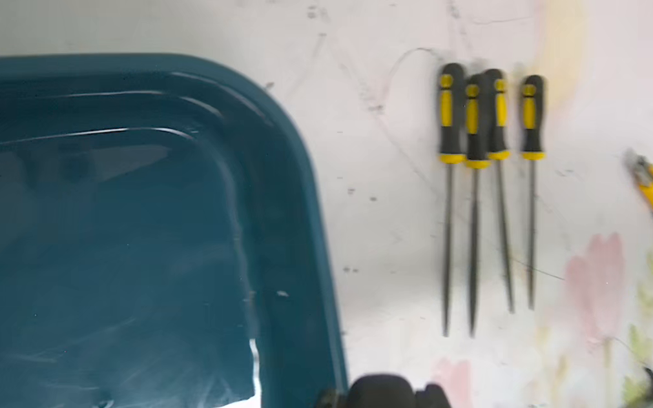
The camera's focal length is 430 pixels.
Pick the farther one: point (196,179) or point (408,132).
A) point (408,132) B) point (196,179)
A
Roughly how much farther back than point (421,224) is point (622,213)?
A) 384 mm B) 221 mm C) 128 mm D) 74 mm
C
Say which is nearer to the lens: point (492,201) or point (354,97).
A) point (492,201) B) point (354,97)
B
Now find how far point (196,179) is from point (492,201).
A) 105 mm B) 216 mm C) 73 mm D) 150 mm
B
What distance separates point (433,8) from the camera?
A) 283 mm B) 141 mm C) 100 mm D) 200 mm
A
